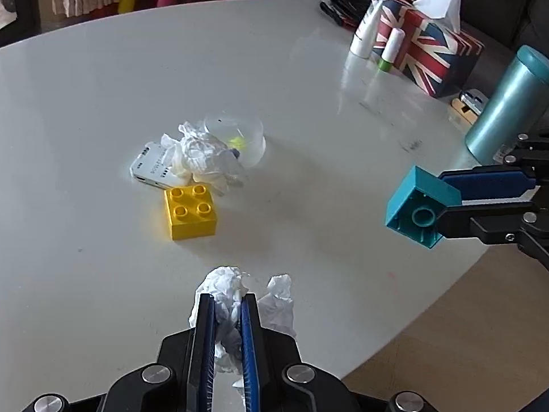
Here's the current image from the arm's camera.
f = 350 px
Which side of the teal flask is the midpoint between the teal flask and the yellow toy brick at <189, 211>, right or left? Left.
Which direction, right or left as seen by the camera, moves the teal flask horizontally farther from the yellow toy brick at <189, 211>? Right.
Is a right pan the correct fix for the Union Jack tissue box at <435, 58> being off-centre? Yes.
